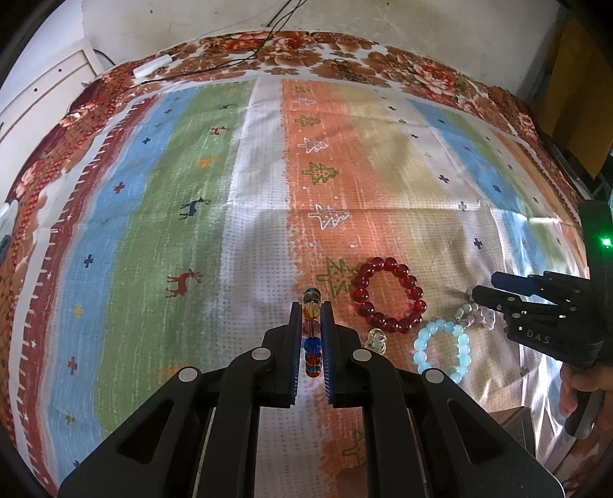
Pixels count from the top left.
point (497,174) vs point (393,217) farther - point (497,174)
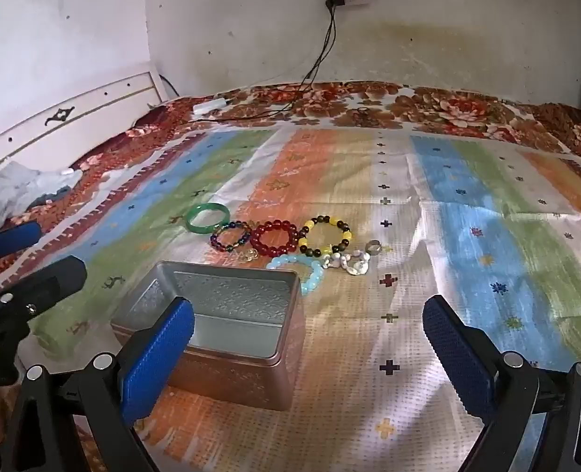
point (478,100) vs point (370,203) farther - point (478,100)
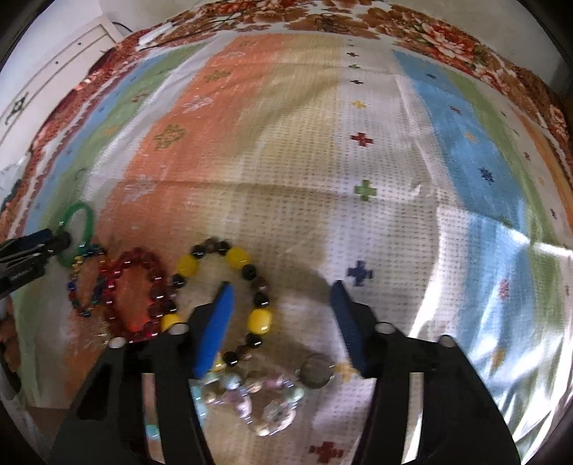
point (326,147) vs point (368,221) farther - point (326,147)
